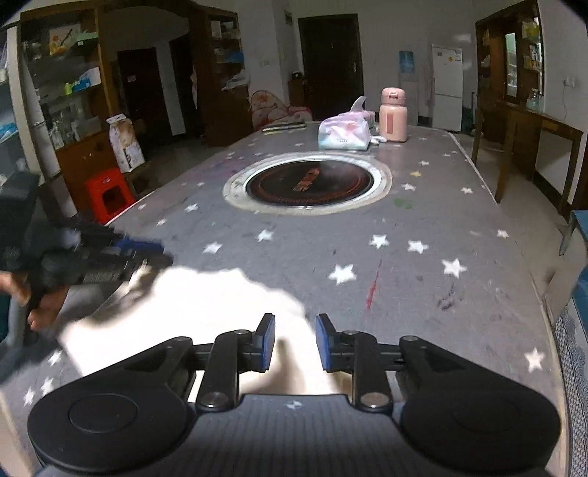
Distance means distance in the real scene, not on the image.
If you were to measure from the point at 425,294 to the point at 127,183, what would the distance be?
7.139 feet

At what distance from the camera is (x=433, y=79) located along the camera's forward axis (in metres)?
3.12

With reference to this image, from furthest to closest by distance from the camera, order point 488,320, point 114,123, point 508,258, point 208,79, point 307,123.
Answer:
point 208,79, point 114,123, point 307,123, point 508,258, point 488,320

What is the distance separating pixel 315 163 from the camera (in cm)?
56.9

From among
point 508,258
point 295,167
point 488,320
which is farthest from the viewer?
point 295,167

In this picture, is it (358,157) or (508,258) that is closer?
(508,258)

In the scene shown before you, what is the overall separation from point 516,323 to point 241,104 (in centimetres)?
426.2

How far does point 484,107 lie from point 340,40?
3.10 metres

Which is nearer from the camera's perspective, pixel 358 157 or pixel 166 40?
pixel 358 157

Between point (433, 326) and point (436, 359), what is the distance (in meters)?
0.16

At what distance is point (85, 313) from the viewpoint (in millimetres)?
253

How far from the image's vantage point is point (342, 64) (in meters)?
3.78

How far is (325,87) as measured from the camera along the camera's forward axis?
4046mm

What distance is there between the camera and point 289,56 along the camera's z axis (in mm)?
3578

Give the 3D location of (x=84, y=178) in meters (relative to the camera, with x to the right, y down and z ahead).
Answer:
(-1.631, -0.587, 1.601)

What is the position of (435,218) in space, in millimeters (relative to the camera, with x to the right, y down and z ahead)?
(197, -50, 342)

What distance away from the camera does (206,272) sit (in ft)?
0.98

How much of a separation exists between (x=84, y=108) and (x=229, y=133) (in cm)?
229.0

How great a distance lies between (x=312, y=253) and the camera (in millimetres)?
307

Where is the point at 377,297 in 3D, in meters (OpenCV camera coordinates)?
(0.077, 0.040, 0.242)

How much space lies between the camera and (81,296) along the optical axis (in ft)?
0.92

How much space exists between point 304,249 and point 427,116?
463.3 centimetres

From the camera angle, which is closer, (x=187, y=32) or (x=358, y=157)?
(x=358, y=157)
